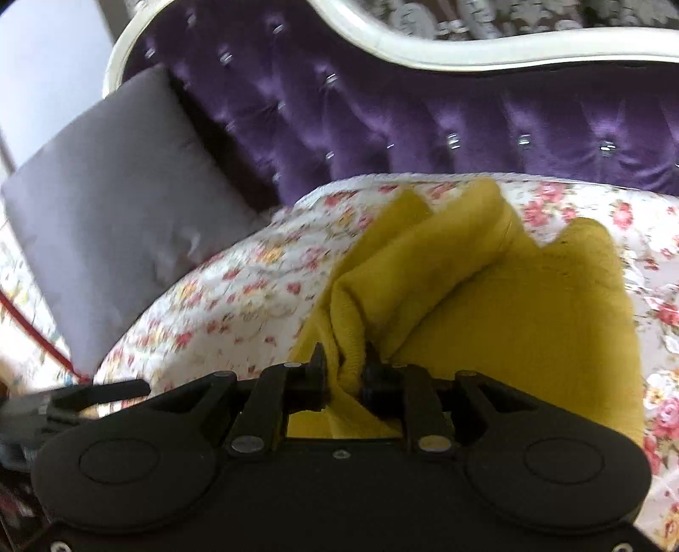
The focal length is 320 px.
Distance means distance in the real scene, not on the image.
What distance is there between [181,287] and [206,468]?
37.6 cm

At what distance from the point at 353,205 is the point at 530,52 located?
281mm

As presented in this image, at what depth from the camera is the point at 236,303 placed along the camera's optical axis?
31.0 cm

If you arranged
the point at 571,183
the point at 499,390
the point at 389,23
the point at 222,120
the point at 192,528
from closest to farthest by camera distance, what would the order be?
1. the point at 192,528
2. the point at 499,390
3. the point at 571,183
4. the point at 389,23
5. the point at 222,120

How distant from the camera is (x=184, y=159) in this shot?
37.4 cm

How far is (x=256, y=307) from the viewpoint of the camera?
290 mm

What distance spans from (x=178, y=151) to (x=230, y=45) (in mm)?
195

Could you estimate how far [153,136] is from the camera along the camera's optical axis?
0.355 meters

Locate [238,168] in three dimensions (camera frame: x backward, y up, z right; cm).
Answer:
(-47.7, 18.7, -17.3)

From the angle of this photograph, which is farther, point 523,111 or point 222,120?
point 222,120

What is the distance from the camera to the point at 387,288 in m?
0.138

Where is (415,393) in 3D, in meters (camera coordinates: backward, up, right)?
(-0.075, -0.028, 0.018)

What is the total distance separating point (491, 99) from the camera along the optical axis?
0.281 metres

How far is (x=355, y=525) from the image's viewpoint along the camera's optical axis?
3.7 cm

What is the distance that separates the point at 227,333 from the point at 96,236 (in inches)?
9.80

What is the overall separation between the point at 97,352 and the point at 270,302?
0.287 meters

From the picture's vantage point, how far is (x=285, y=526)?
36 mm

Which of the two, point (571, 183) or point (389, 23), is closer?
point (571, 183)

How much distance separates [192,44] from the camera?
371 mm

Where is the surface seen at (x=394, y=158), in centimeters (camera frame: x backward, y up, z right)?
(-39.6, 16.4, 6.8)

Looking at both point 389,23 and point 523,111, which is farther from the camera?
point 389,23

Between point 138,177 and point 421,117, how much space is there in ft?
1.242

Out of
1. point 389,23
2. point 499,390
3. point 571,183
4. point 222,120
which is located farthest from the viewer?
point 222,120
